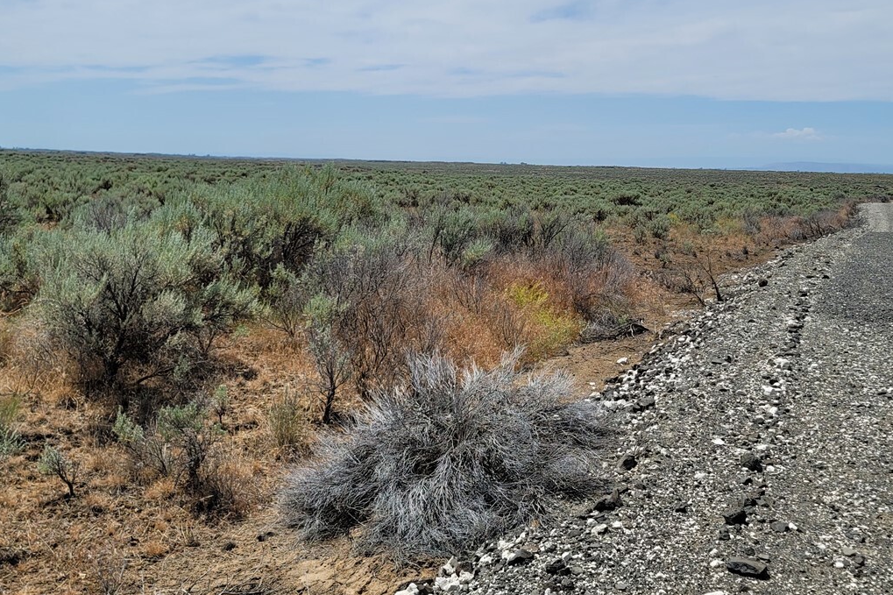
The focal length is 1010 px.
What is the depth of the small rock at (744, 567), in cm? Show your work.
Edge pixels: (725, 564), (768, 570)
Physical size ~ 17.0 cm
Size in pixels = sqrt((768 - 725)**2 + (570 - 564)**2) = 43 px
Depth = focal length * physical size / size in pixels = 1010 * 17.0 / 43 = 399.3 cm
